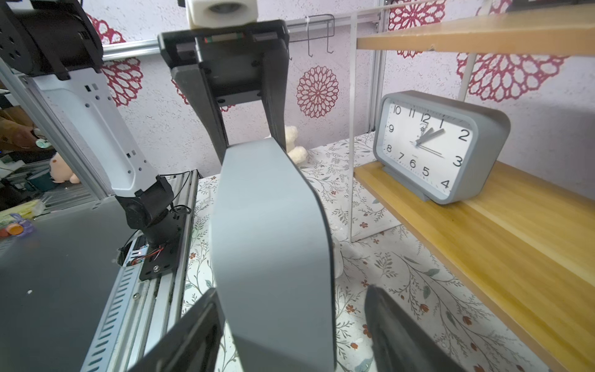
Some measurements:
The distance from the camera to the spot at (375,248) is 0.414 m.
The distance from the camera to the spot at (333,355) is 0.093 m.
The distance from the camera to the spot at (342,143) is 0.793 m.
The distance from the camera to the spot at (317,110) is 0.810 m.
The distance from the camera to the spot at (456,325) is 0.296 m.
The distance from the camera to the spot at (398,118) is 0.299 m.
